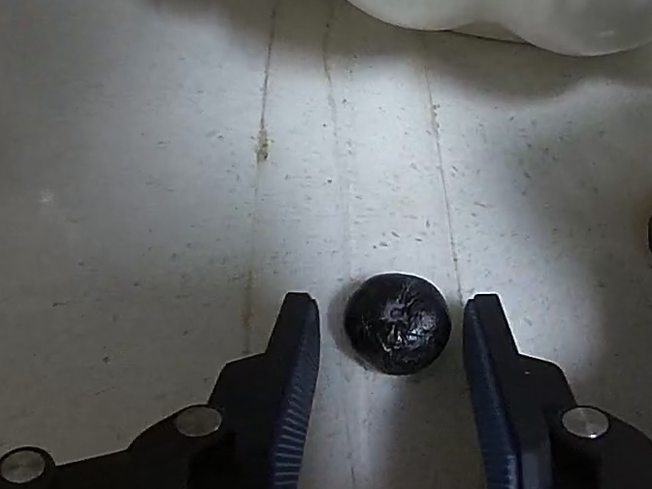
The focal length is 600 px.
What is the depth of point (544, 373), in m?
0.091
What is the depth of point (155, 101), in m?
0.174
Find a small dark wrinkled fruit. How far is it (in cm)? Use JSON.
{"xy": [397, 328], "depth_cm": 11.8}
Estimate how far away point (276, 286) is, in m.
0.136
